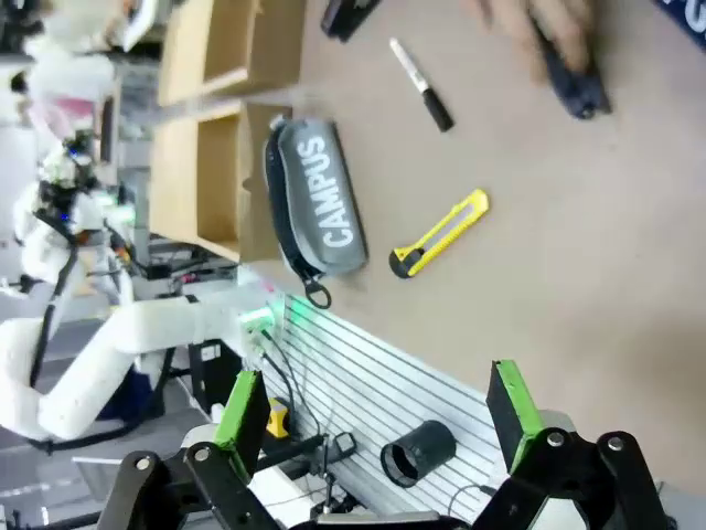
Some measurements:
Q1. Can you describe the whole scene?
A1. A gripper with green-lined fingers faces a brown tabletop holding a grey pencil case, a yellow utility knife, a white and black pen and some open cardboard boxes. A person's hand is on a dark object near the top edge, and a ridged metal surface with a black cylinder on it lies near the gripper. A white robot arm and a blurry, cluttered room can be seen on the left.

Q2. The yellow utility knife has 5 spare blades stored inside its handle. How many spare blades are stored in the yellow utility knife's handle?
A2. There are 5 spare blades stored in its handle.

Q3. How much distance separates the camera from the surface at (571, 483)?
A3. 8.0cm.

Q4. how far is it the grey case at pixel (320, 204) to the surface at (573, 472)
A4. 45.1cm.

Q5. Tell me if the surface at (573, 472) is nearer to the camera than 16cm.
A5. Yes.

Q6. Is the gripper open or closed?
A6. It is open.

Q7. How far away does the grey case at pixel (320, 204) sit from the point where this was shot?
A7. 50.0cm.

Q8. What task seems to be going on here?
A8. Someone seems to be arranging stationery on the table for a robot to pick up, perhaps to sort into the boxes.

